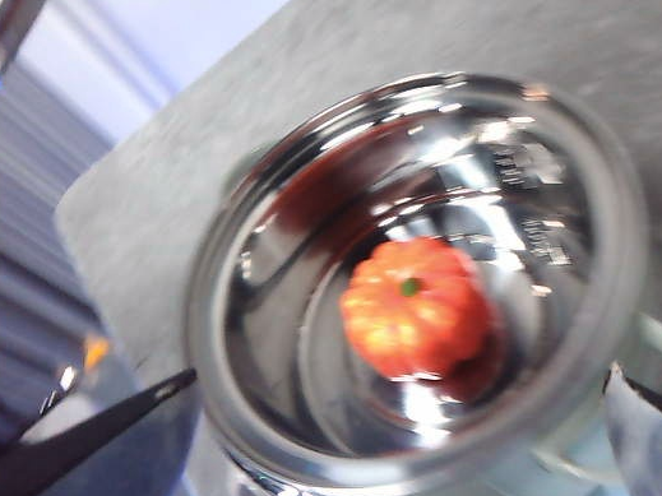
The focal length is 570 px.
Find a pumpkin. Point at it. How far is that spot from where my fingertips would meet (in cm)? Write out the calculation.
Where the fingertips would meet: pixel (403, 384), depth ≈ 13.4 cm
Pumpkin: pixel (413, 305), depth ≈ 29.7 cm
Forward = object depth − fingertip depth = 29.7 − 13.4 = 16.3 cm
Right of the fingertips ≈ 0.5 cm
Down from the fingertips ≈ -0.9 cm
Straight-line distance = √(forward² + right² + down²) = √(16.3² + 0.5² + (-0.9)²) = 16.3 cm
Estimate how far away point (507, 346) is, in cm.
34.3
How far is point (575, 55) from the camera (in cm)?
49.8
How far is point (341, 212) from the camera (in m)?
0.382
